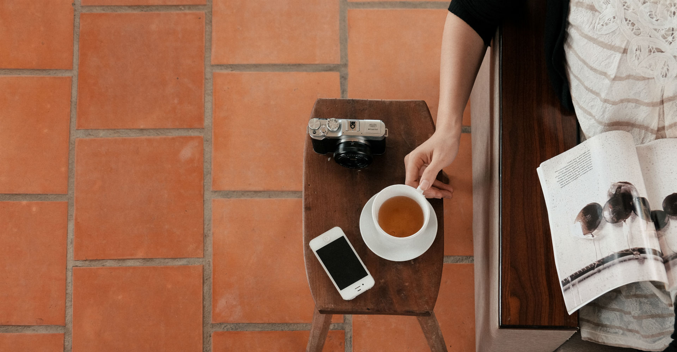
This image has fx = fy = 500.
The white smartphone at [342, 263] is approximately 2 inches in width.
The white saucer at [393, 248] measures 5 inches across.
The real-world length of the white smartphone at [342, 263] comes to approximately 5 inches.
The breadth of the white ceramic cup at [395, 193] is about 4 inches.
